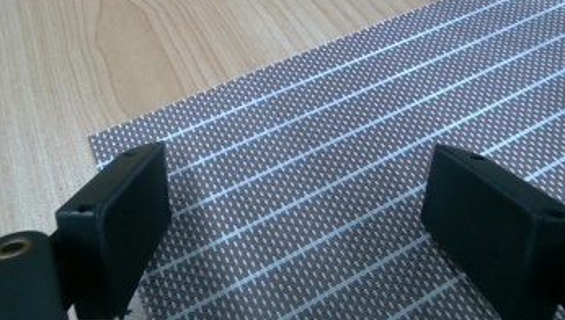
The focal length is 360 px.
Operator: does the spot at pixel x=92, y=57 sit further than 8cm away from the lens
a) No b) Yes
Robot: b
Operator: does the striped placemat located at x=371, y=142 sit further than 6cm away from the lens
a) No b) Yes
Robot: b
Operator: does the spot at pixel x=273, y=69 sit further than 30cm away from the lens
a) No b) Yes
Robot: a
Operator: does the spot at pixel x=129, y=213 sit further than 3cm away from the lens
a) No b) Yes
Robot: b
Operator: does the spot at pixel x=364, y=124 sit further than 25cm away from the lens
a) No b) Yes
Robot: a
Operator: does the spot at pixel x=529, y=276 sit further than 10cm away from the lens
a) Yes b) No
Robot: b
